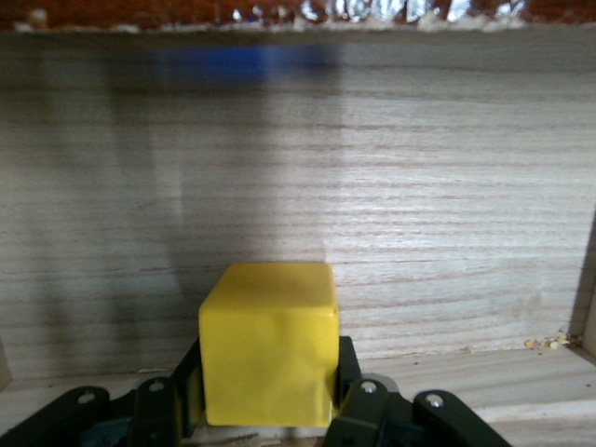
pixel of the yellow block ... 271,342
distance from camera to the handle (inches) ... no handle in this image
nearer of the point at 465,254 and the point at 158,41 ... point at 158,41
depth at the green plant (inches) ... not in this picture
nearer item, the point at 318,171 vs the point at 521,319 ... point at 318,171
